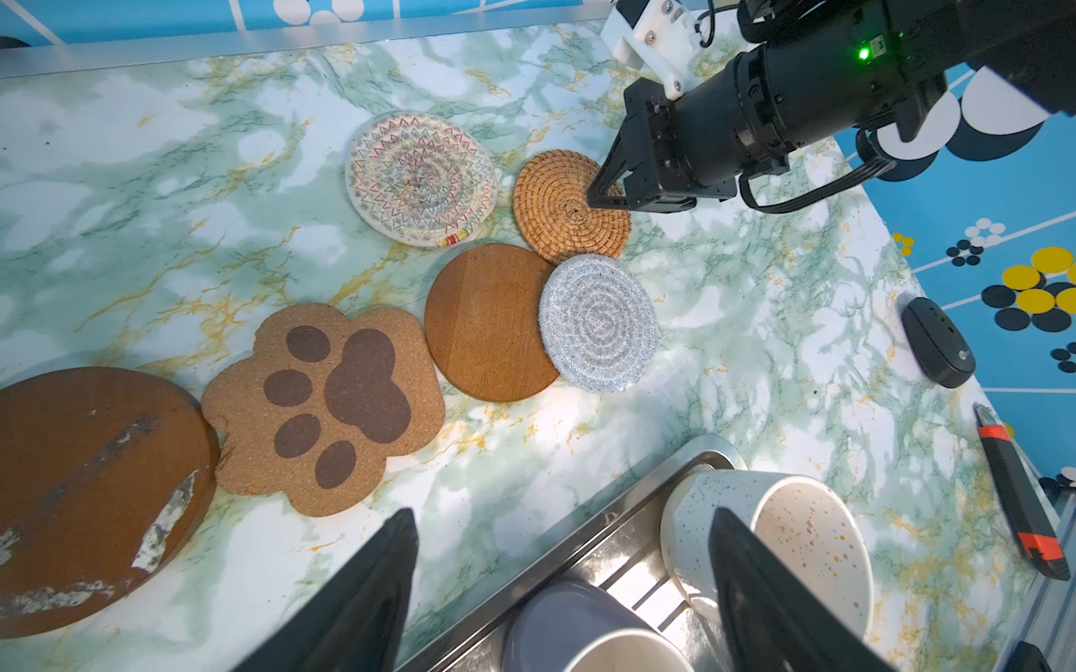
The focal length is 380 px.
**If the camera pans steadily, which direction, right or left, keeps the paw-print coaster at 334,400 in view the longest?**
left

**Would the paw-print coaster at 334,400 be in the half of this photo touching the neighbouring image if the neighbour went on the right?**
no

